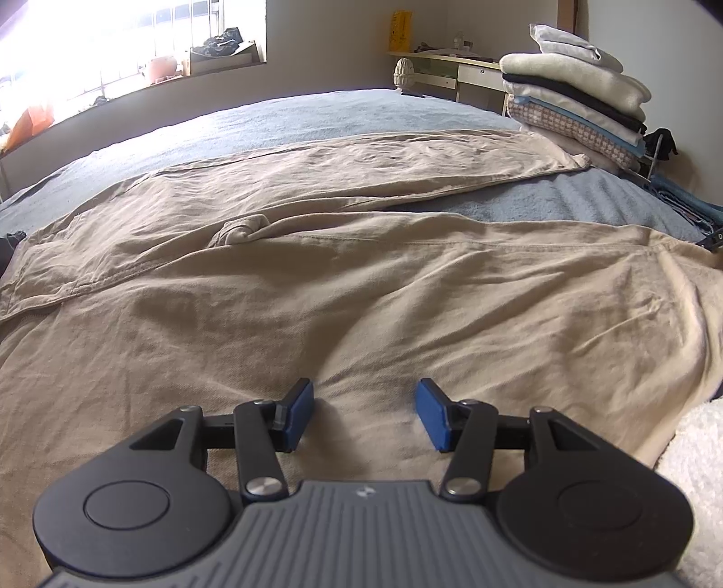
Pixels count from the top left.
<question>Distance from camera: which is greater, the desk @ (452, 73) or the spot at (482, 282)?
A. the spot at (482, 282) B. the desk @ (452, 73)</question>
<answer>B. the desk @ (452, 73)</answer>
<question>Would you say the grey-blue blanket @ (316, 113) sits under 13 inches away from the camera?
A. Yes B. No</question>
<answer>B. No</answer>
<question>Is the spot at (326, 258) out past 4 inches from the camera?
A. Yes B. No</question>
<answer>A. Yes</answer>
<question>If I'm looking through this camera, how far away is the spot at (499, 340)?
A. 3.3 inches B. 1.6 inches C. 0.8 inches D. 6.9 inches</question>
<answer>D. 6.9 inches</answer>
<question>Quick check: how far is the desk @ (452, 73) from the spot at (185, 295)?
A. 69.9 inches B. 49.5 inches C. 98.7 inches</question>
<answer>A. 69.9 inches</answer>
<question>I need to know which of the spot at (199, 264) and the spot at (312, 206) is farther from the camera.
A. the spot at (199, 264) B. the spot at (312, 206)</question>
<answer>B. the spot at (312, 206)</answer>
